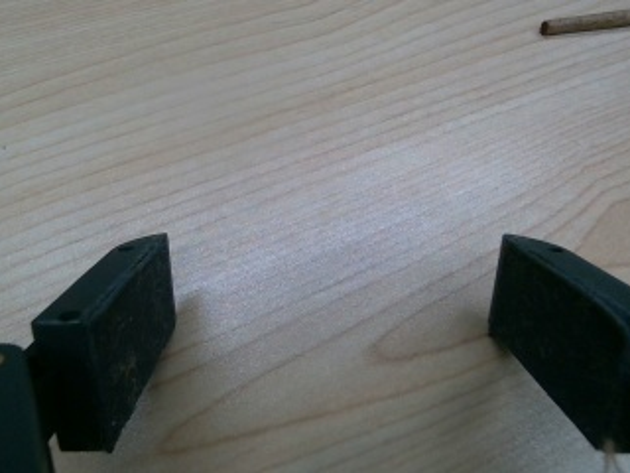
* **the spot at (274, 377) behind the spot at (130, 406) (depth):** 2.9 cm.
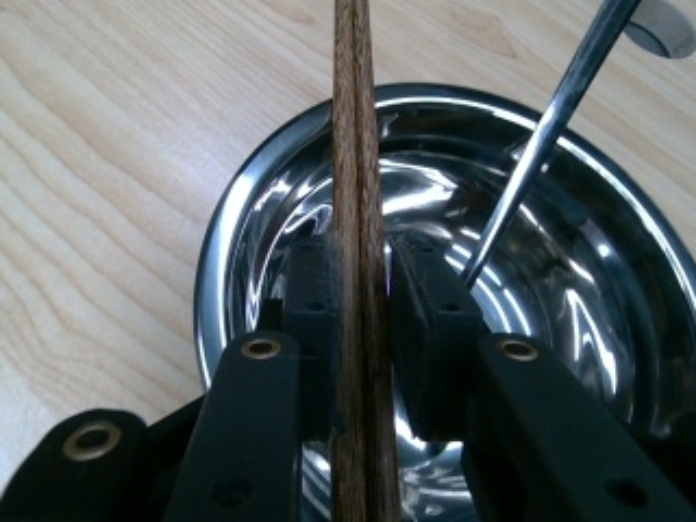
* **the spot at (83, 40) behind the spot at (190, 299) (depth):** 3.1 cm.
